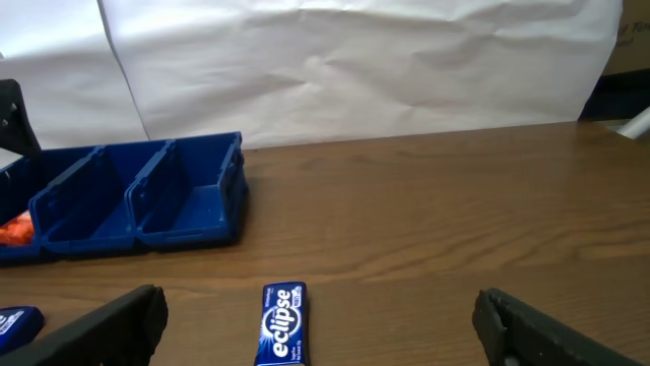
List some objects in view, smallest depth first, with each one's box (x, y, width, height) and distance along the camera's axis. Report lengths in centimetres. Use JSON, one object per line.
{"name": "blue eclipse mint tin", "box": [255, 282, 54, 84], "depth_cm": 25.5}
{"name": "orange plastic package", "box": [0, 210, 34, 36], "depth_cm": 36.5}
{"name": "blue plastic bin", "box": [29, 140, 137, 115], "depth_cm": 40.5}
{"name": "blue plastic bin", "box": [127, 132, 121, 117], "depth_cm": 48.6}
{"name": "white paper sheet", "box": [104, 0, 518, 147], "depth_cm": 53.4}
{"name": "white paper sheet", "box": [0, 0, 147, 148], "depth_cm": 53.8}

